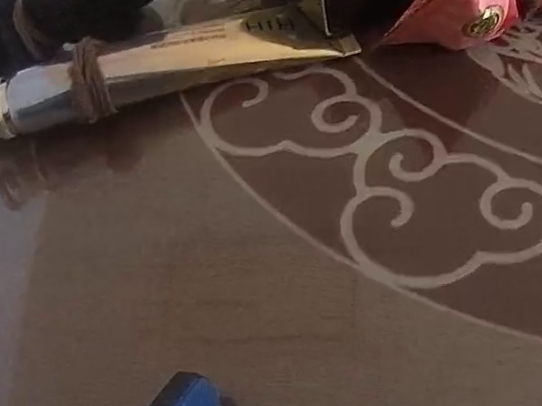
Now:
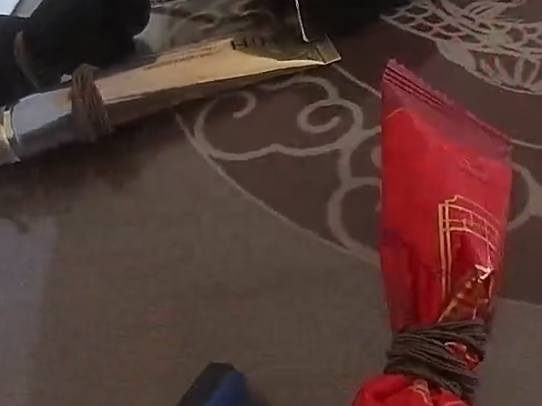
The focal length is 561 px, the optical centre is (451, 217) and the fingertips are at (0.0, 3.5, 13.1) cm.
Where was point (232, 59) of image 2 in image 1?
[246, 44]
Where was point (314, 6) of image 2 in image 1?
out of view
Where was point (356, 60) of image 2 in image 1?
[378, 55]
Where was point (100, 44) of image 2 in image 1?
[105, 14]
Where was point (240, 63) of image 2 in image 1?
[253, 48]
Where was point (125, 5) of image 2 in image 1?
out of view
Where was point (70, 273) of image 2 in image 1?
[63, 262]
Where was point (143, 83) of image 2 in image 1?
[149, 63]
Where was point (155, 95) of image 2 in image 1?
[161, 76]
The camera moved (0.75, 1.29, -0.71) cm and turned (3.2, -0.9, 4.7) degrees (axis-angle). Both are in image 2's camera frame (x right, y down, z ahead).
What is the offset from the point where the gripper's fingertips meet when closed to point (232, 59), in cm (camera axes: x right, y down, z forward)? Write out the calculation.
In image 1: (246, 44)
Lens distortion: significant, but it mostly cancels in the depth
Corrected for the turn = (246, 44) rotated by (-3.2, 0.9, -4.7) degrees = (247, 95)
Parallax in y = 95 - 59 = 36 px
Pixels from centre = 95 - 217 = -122 px
Depth = (focal length * move down - pixels from centre * move ahead) / parallax = (561 * 1.29 - (-122) * (-0.71)) / 36 = (723.69 - 86.62) / 36 = 637.07 / 36 = 17.7 cm
Right of the camera: about -7.5 cm
Down from the camera: about -5.4 cm
Offset = (right, down, depth) - fingertips = (-7.5, -5.4, 17.7) - (0.0, 3.5, 13.1) = (-7.5, -8.9, 4.6) cm
If I closed now, would that point be between the fingertips? no
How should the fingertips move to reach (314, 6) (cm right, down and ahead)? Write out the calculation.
In image 1: out of view, so can't triangulate
Depth: about 17.7 cm
Right of the camera: about -4.7 cm
Down from the camera: about -7.2 cm
Offset = (right, down, depth) - fingertips = (-4.7, -7.2, 17.7) - (0.0, 3.5, 13.1) = (-4.7, -10.7, 4.6) cm
If I closed now, would that point be between the fingertips? no
